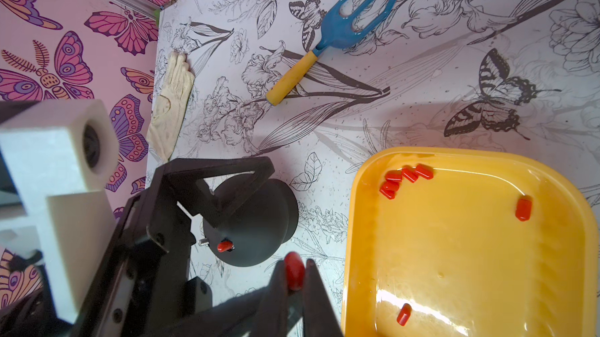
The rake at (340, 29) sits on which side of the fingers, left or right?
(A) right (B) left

A

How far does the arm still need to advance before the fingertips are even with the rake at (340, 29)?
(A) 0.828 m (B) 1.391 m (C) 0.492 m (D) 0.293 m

D

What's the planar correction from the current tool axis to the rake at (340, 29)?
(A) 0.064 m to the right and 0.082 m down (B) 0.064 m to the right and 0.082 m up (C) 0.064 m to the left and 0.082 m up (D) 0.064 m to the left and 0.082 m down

B

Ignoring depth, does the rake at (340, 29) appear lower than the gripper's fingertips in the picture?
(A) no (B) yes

A

